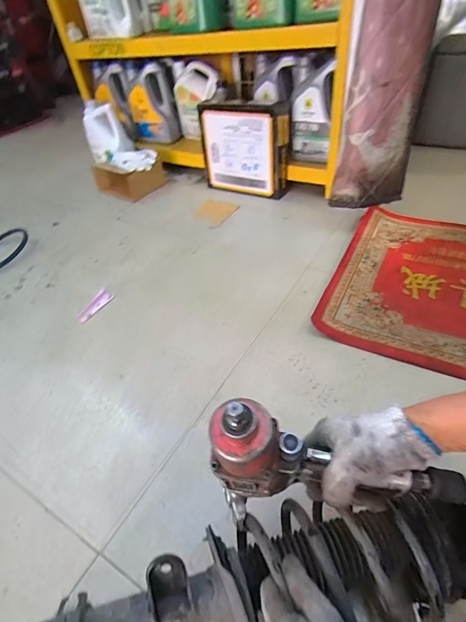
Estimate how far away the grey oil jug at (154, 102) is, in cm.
158.1
